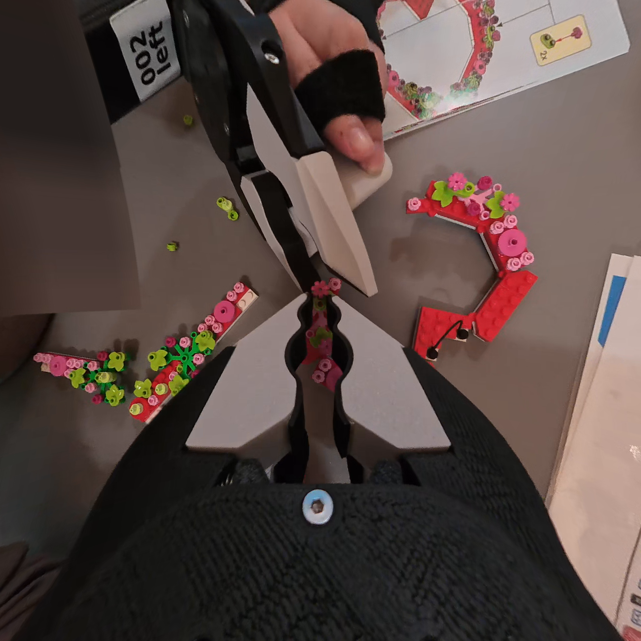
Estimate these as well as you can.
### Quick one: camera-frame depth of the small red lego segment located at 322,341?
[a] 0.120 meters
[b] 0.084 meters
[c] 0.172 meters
c

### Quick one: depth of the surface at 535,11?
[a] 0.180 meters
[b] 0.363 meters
a

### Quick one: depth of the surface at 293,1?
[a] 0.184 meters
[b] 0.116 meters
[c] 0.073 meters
b

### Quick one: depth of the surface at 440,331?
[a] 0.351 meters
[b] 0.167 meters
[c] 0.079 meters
b

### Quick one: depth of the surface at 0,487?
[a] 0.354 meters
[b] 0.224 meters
b

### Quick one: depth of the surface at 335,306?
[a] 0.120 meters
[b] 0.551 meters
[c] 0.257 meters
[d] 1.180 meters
a

